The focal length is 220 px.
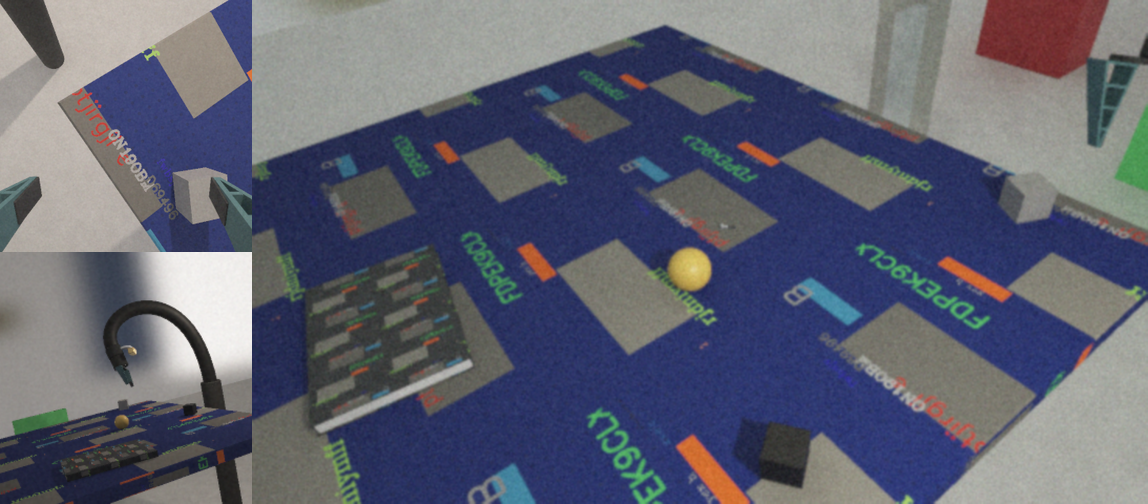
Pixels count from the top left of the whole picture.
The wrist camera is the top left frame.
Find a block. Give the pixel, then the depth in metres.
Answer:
(195, 194), 0.177 metres

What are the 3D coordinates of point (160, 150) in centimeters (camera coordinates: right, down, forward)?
(3.4, 2.4, 21.1)

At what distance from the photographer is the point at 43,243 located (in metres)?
0.91

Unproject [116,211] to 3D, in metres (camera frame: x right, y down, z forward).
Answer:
(-0.041, 0.377, 0.954)

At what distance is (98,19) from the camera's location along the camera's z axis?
0.96m

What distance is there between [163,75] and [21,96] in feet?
2.72

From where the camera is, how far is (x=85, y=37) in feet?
3.11

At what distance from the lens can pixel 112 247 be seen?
95.0 cm

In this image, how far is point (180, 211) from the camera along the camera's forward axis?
0.20m

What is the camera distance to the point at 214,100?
8.69 inches

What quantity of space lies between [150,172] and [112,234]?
2.820ft

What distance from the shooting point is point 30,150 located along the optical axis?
906mm

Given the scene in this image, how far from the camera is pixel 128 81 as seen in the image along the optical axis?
0.679 feet
